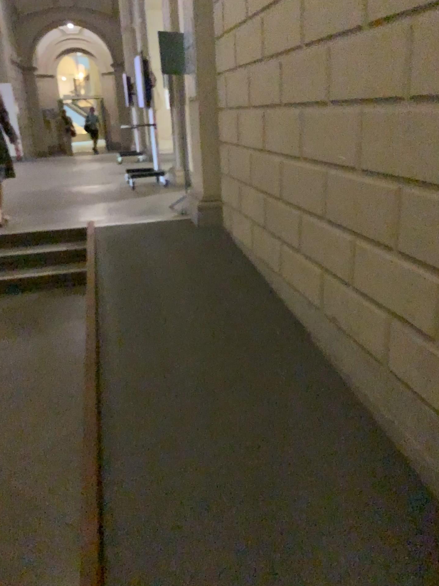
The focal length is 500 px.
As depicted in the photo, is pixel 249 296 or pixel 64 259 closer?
pixel 249 296

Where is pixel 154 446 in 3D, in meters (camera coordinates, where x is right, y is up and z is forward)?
(-0.28, -0.66, 2.16)

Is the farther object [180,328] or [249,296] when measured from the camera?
[249,296]

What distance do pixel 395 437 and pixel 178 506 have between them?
36.8 inches

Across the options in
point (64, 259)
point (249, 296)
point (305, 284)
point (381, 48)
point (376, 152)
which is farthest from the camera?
point (64, 259)

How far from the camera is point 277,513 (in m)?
1.83

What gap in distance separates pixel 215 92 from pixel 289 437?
11.6 feet

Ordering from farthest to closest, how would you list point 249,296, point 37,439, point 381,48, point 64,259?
1. point 64,259
2. point 249,296
3. point 37,439
4. point 381,48

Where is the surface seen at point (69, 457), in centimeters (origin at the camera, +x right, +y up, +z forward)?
(-68, -74, 225)

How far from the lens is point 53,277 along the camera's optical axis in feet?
15.3

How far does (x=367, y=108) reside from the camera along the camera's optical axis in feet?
6.71

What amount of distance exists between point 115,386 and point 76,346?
89 cm

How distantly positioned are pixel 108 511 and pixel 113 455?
0.95 feet

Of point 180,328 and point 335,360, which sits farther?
point 180,328

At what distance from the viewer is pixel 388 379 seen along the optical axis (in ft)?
7.05

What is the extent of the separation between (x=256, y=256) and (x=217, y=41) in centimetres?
199

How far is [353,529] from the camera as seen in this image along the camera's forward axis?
5.76 feet

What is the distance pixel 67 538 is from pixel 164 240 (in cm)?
309

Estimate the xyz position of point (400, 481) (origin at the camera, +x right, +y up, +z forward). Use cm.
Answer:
(70, -73, 195)

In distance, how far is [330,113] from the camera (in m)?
2.39

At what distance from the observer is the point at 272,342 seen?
2926mm

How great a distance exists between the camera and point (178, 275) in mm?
3846

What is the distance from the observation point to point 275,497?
6.22 ft
